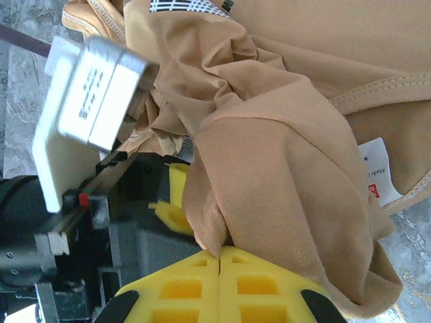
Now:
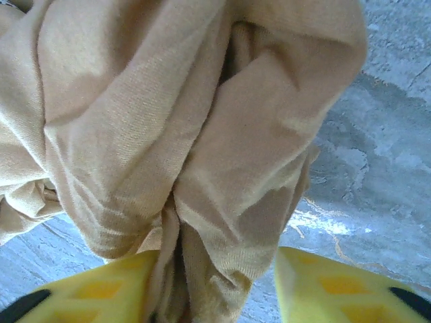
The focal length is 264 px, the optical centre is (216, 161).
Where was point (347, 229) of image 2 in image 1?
out of view
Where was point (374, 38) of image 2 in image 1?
out of view
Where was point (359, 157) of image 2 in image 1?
out of view
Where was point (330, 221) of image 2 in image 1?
out of view
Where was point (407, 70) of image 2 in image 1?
out of view
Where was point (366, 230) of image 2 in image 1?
out of view
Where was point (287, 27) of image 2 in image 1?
out of view
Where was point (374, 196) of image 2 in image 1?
out of view
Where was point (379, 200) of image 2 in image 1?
out of view
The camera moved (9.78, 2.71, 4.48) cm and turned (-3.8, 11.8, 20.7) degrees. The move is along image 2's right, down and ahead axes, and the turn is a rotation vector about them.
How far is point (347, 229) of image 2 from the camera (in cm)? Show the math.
In image 1: out of view, so can't triangulate
Depth ≈ 11.4 cm
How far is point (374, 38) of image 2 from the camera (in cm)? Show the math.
In image 1: out of view, so can't triangulate
Depth ≈ 9.0 cm
